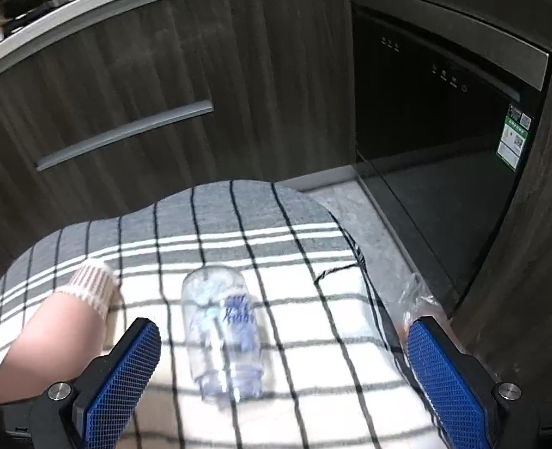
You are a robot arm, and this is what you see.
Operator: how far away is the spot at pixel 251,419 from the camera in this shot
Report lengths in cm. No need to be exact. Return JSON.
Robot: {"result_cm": 27}
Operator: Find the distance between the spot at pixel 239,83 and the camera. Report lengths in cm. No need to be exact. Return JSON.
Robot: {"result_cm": 85}
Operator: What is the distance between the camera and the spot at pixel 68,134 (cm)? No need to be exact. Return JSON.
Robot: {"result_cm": 81}
